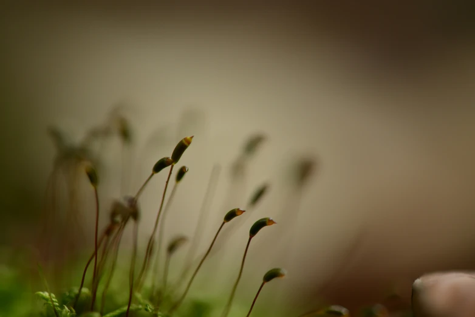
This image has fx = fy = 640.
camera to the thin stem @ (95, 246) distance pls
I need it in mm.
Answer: Estimated at 50 millimeters.
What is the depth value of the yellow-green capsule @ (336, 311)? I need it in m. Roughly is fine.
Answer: It's 0.05 meters away.
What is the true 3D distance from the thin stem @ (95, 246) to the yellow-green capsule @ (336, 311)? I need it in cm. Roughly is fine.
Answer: Around 2 centimeters.
